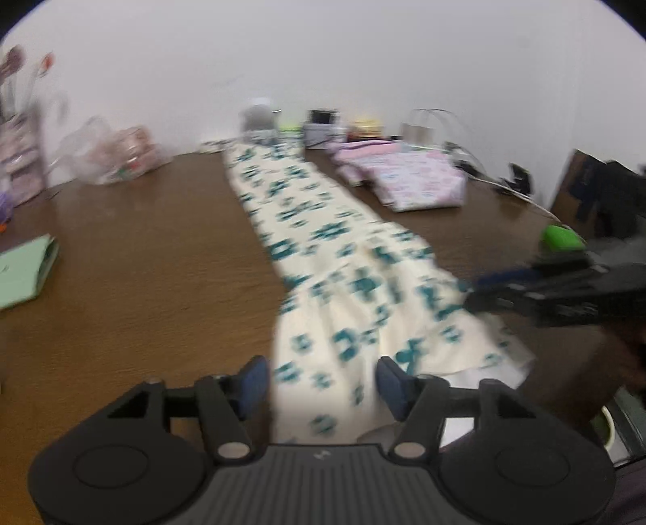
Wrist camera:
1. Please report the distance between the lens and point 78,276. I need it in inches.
9.6 inches
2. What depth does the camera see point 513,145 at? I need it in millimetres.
793 millimetres
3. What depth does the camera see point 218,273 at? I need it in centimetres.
26.6 centimetres
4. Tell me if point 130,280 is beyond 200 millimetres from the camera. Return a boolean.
true
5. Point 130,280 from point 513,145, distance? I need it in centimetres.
109.3 centimetres
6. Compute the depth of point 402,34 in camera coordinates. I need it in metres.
0.563 metres
